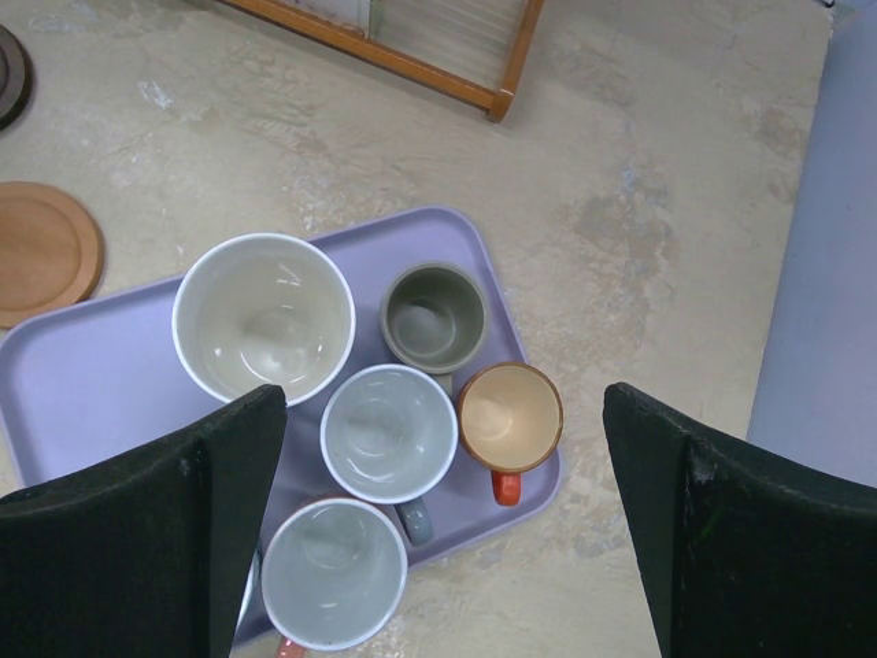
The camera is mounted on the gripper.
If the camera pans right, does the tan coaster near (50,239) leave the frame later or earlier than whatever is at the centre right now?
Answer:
earlier
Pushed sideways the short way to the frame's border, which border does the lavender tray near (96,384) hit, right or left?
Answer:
left
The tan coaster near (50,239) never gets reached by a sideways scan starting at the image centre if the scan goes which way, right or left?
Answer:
right
